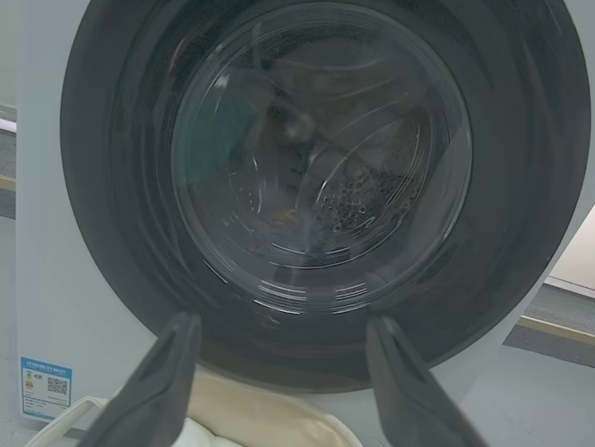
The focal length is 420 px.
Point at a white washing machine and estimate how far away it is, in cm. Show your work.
Position in the image: (320, 153)
Opposite edges: (17, 208), (589, 208)
Span in pixels = 589 - 17 = 572 px
Actual span: about 62.6 cm
Distance from the camera = focal length * actual span / span in pixels = 420 * 62.6 / 572 = 46.0 cm
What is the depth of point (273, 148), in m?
0.464
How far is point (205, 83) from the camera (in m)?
0.414
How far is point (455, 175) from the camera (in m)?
0.433
